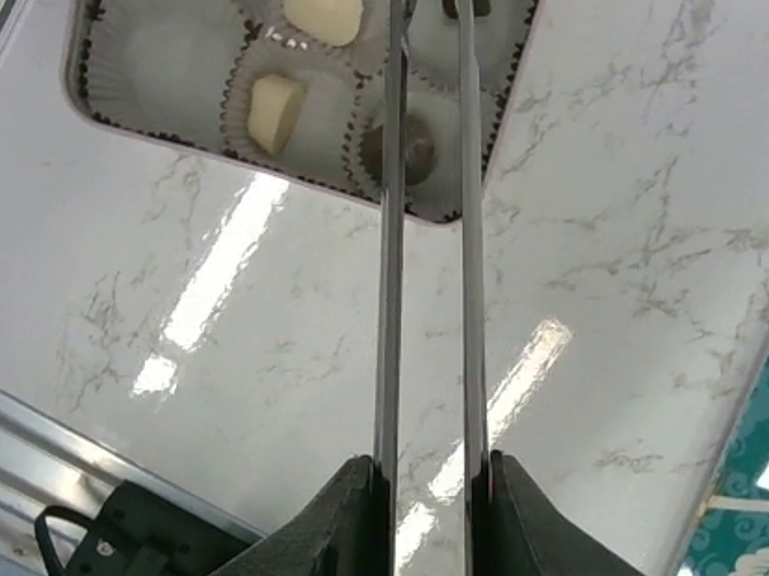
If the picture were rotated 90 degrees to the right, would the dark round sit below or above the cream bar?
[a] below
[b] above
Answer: a
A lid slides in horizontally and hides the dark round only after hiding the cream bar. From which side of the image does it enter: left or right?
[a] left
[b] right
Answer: a
